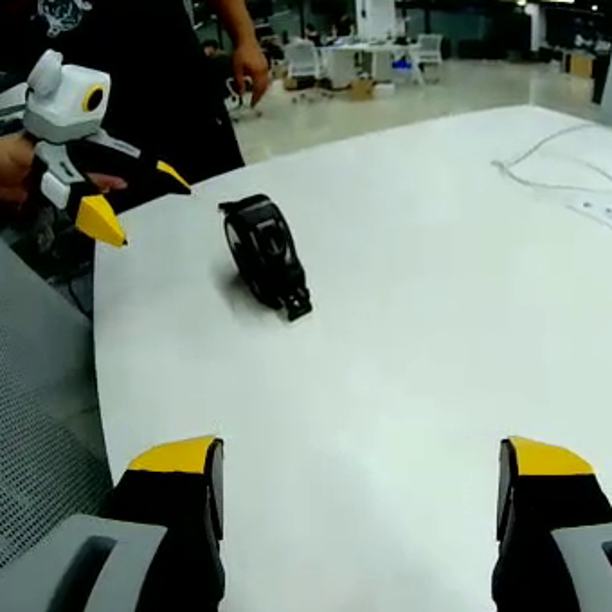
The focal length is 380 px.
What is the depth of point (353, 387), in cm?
24.7
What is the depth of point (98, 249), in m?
0.459
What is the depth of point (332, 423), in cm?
22.3
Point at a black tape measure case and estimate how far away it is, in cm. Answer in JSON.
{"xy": [258, 234], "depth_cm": 30.9}
